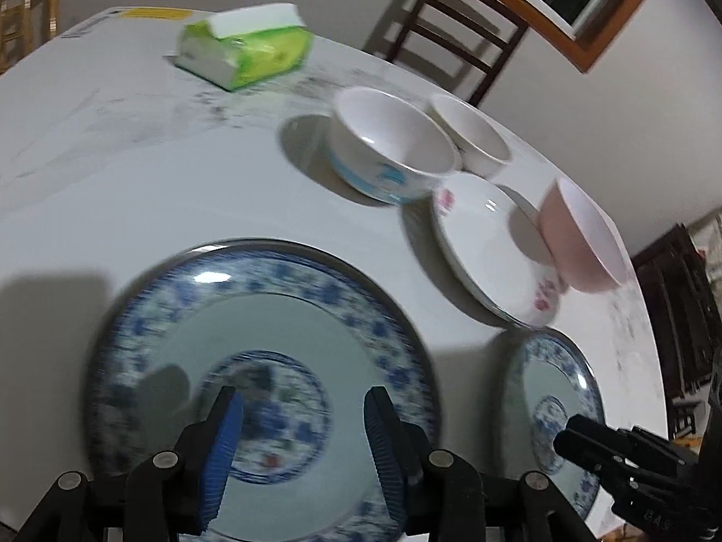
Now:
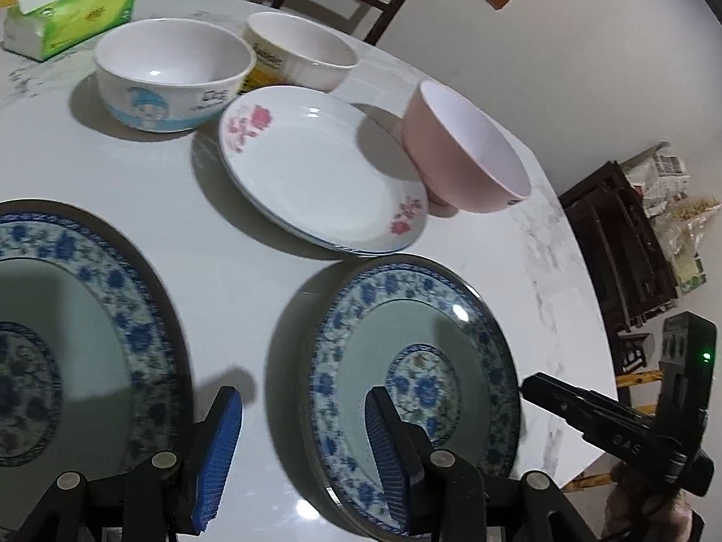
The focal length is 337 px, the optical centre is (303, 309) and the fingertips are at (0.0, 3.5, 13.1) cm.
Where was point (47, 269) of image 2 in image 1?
[312, 310]
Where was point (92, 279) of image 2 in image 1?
[356, 325]
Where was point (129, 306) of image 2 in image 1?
[391, 353]
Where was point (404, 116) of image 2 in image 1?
[541, 207]
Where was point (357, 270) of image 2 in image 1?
[524, 339]
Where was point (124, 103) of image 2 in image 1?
[367, 172]
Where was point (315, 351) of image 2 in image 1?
[502, 395]
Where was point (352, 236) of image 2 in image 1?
[513, 310]
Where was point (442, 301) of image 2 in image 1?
[564, 365]
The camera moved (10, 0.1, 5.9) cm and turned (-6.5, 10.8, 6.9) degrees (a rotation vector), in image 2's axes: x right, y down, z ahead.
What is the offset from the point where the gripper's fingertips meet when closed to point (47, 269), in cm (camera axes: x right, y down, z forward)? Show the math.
Match in image 1: (312, 310)
Lens distortion: too large to triangulate
Depth by eye: about 13.8 cm
Right of the camera: about -13.5 cm
Down from the camera: about -2.1 cm
From the fingertips = (right, down, depth) - fingertips = (-13.5, -2.1, 13.8) - (0.0, 3.5, 13.1) = (-13.5, -5.6, 0.7) cm
Between the fingers? no
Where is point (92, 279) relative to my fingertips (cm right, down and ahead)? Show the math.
Match in image 1: (356, 325)
Lens distortion: too large to triangulate
Depth by eye: about 14.6 cm
Right of the camera: about -10.7 cm
Down from the camera: about -1.5 cm
From the fingertips = (right, down, depth) - fingertips = (-10.7, -1.5, 14.6) - (0.0, 3.5, 13.1) = (-10.7, -5.0, 1.5) cm
Between the fingers? no
